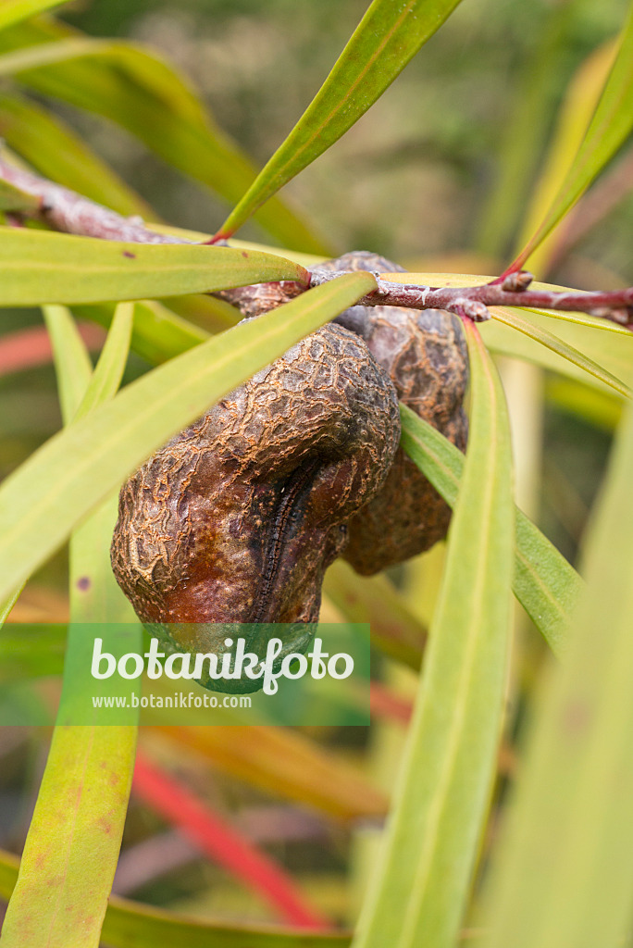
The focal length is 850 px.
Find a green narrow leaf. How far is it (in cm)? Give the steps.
Pixel: (530, 547)
Endpoints: (400, 406), (570, 619)
Span in pixels = √((570 - 400)² + (619 - 406)²) = 273 px
Actual span ≈ 2.3 cm
Distance = focal length · actual span / span in pixels = 850 · 2.3 / 273 = 7.2 cm
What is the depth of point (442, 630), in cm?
5.9
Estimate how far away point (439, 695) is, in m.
0.06
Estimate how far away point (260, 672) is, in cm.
7.7
